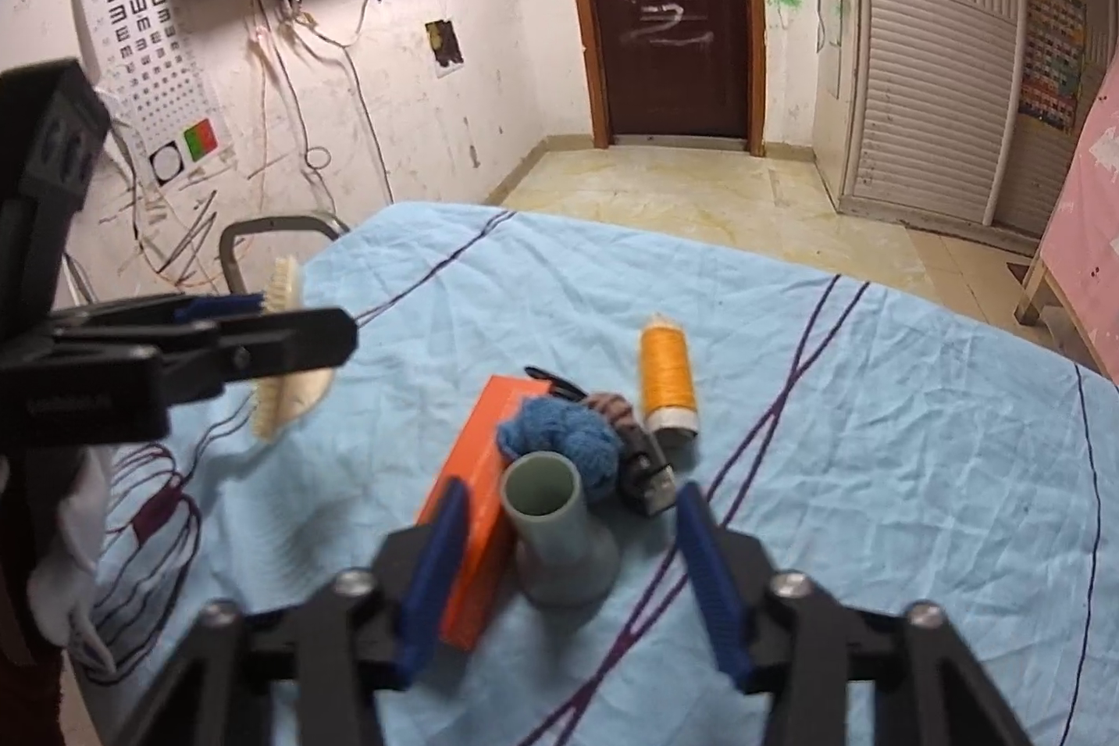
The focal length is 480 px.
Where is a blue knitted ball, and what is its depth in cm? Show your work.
Position in the image: (547, 423)
Endpoints: (515, 417), (618, 469)
Size in pixels = √((618 - 515)² + (469 - 417)²) = 115 px
Actual size ≈ 3.3 cm
Depth = focal length · actual size / size in pixels = 480 · 3.3 / 115 = 13.8 cm
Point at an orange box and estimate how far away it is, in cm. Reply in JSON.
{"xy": [474, 458], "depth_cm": 14.6}
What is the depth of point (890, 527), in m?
0.131
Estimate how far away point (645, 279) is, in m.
0.237
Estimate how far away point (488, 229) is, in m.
0.294
